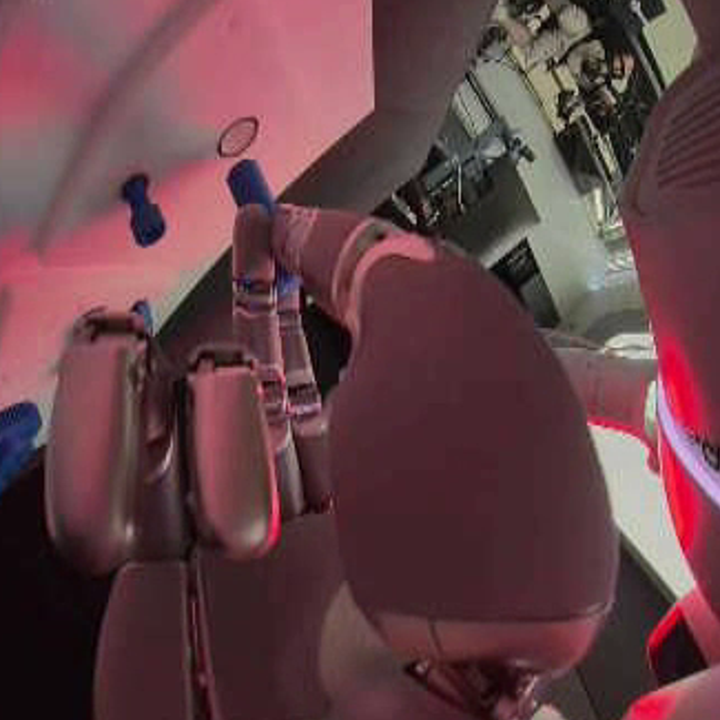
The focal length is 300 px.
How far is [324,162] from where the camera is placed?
0.225 metres

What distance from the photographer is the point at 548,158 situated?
2049mm

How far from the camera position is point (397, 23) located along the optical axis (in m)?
0.124

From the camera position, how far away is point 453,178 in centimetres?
124.5

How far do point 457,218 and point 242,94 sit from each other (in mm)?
1429

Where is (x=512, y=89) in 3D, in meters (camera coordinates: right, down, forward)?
(1.330, -1.817, 1.936)

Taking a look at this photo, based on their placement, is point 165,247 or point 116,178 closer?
point 116,178

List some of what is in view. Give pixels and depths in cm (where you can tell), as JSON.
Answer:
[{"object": "board", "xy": [160, 27]}, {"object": "blue peg", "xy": [142, 209], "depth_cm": 8.7}]

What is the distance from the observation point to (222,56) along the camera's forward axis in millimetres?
74

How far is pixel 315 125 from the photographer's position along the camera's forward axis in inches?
6.38

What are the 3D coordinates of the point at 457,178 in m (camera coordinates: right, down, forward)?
(0.458, -0.669, 1.241)

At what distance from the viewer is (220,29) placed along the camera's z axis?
6.4cm

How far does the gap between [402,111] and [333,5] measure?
183 millimetres

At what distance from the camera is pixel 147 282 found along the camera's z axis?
0.160m

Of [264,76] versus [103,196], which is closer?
[103,196]

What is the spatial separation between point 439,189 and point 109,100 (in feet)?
4.744

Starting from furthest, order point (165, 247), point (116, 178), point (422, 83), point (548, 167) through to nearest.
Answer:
point (548, 167) → point (422, 83) → point (165, 247) → point (116, 178)

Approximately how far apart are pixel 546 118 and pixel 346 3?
2925mm
